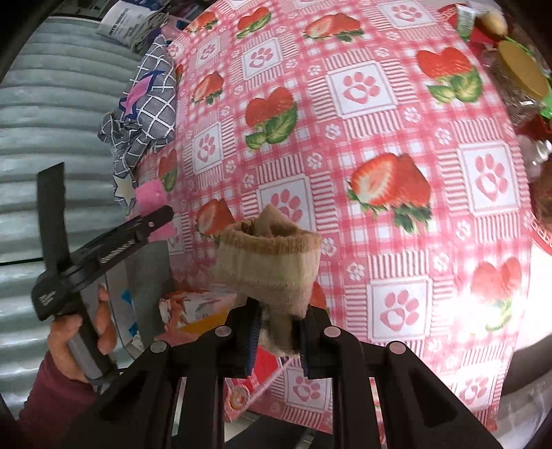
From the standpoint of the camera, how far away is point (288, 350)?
94 mm

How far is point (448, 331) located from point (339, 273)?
14.1cm

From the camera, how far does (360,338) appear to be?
0.207m

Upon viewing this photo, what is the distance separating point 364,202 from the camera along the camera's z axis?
0.635 feet

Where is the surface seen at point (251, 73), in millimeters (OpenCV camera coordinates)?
(-37, -247, 252)

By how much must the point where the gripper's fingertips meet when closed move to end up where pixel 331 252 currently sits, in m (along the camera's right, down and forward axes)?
(0.057, -0.021, 0.090)

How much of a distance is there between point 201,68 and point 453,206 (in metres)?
0.475

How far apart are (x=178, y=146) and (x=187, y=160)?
0.053 metres

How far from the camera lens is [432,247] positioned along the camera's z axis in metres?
0.159

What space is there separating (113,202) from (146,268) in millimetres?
695

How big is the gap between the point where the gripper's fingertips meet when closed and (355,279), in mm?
112

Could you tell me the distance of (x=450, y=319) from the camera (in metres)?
0.148

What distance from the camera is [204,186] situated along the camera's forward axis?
1.057 feet

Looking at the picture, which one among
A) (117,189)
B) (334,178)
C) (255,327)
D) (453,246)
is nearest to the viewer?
(255,327)

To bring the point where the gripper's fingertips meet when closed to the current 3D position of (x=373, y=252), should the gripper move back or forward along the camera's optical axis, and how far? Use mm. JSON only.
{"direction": "forward", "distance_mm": 65}

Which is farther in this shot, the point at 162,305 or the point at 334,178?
the point at 162,305

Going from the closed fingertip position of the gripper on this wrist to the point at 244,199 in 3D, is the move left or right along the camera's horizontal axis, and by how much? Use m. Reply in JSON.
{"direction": "left", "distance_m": 0.043}

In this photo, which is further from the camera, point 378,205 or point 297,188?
point 297,188

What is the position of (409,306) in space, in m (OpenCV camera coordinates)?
(0.133, 0.068, 0.175)

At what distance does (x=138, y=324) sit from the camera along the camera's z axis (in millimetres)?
313

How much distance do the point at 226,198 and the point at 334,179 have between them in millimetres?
156

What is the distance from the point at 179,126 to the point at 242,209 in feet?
0.801

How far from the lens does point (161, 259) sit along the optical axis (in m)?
0.382

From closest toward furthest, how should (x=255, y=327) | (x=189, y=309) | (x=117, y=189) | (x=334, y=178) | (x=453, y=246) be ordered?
(x=255, y=327), (x=453, y=246), (x=334, y=178), (x=189, y=309), (x=117, y=189)

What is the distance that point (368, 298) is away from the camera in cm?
20.0

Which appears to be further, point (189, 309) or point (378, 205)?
point (189, 309)

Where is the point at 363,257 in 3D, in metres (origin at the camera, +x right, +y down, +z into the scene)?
(0.087, 0.020, 0.200)
